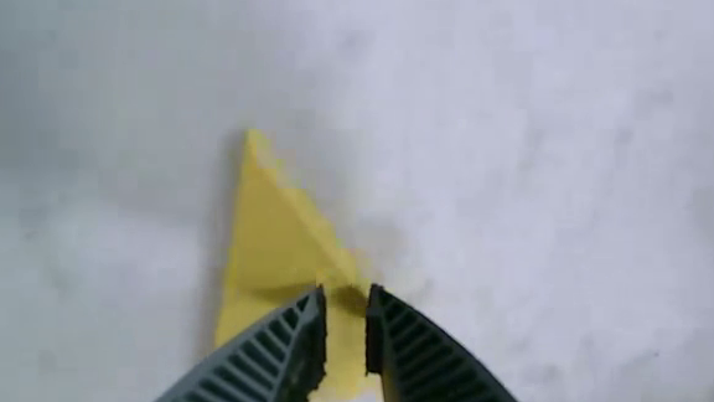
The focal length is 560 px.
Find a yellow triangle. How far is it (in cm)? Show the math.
Position in the image: (285, 251)
Opposite edges: (228, 256), (362, 276)
Span in pixels = sqrt((362 - 228)**2 + (276 - 256)**2) = 135 px
Actual span ~ 3.1 cm
Distance from the camera = focal length * actual span / span in pixels = 560 * 3.1 / 135 = 12.9 cm
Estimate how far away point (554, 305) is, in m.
0.13
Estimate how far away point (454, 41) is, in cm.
10.5
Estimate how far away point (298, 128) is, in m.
0.12
